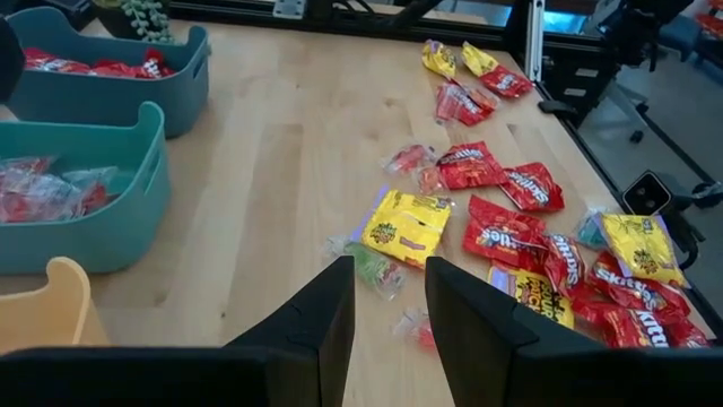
**Question:** depth from camera for the darker teal bin at pixel <59, 97>
Measure in m.
**Answer:** 0.350 m

**Question:** Hey, how wide's the yellow candy packet at pixel <400, 232> in m?
**Answer:** 0.071 m

**Question:** Can you tell how far the yellow candy packet at pixel <400, 232> is from the camera in m?
**Answer:** 0.340 m

